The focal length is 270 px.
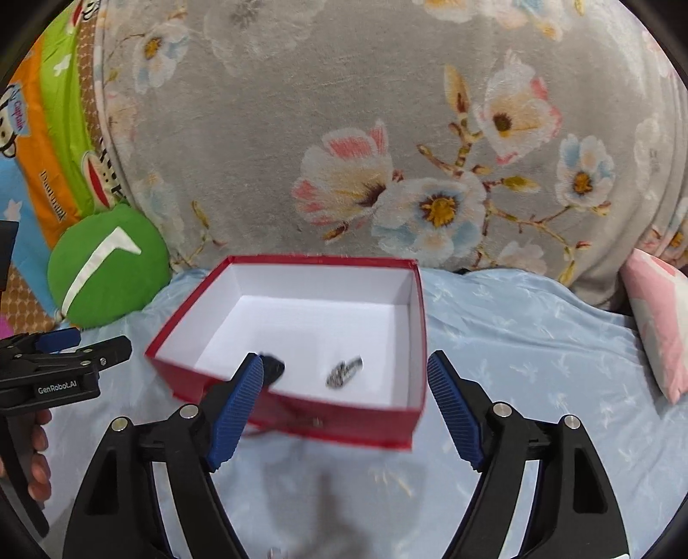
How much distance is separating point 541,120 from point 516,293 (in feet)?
1.051

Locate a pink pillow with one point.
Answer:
(662, 318)

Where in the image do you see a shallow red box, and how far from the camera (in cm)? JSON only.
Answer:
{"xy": [301, 424], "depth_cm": 23.9}

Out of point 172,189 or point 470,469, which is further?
point 172,189

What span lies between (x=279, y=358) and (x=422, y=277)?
0.282m

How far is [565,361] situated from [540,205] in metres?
0.283

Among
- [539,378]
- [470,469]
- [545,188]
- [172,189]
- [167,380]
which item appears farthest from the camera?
[172,189]

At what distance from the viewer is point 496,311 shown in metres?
0.402

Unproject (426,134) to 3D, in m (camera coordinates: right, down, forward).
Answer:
(0.125, -0.239, 0.351)

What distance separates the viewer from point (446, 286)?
0.453m

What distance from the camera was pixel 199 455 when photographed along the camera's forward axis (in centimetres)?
5.2

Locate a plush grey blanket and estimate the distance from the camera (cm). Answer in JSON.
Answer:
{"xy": [344, 108], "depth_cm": 33.6}

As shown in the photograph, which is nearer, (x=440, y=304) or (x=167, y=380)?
(x=167, y=380)

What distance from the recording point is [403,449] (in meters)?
0.249

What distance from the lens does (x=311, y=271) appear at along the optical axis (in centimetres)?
42.9

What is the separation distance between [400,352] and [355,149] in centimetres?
31.6

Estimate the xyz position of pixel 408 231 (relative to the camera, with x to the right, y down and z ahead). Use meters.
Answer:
(0.116, -0.108, 0.478)

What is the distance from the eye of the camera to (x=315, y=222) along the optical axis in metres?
0.485

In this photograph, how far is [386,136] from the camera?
36.2 cm

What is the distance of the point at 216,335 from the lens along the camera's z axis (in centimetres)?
40.4
